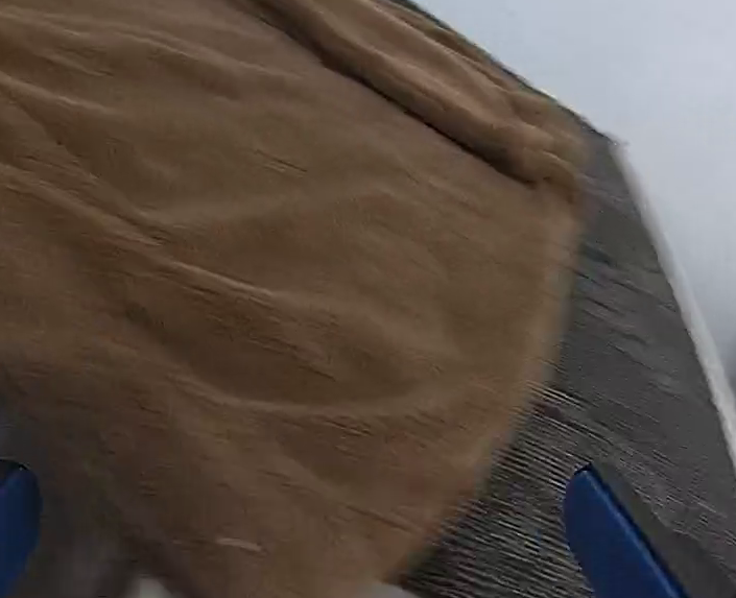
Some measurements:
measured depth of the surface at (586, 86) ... 764 mm
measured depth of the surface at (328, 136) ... 275 mm
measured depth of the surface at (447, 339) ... 206 mm
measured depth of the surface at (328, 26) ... 359 mm
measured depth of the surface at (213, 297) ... 153 mm
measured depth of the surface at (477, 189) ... 325 mm
